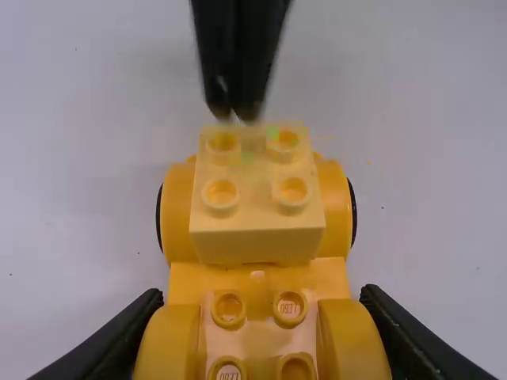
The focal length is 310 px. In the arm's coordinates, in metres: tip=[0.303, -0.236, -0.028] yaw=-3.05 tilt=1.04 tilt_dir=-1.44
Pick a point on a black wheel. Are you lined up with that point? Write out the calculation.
Black wheel: pixel (354, 212)
Spot straight below the gripper: (261, 305)
Gap right in the picture ≈ 0.029 m
Gap up in the picture ≈ 0.024 m
Picture right, in the arm's axes = (cos(yaw), sin(yaw)) = (cos(-3.05), sin(-3.05)) = (-0.996, -0.091)
Picture up, in the arm's axes = (-sin(yaw), cos(yaw)) = (0.091, -0.996)
Move = gap right · picture right + gap up · picture up = 0.029 · (-0.996, -0.091) + 0.024 · (0.091, -0.996) = (-0.027, -0.027) m
Goal = tip + move = (0.303, -0.236) + (-0.027, -0.027) = (0.276, -0.263) m
Distance to move = √((-0.027)² + (-0.027)²) = 0.038 m
Lined up (within 0.02 m)? 0.038 ≥ 0.02, so no
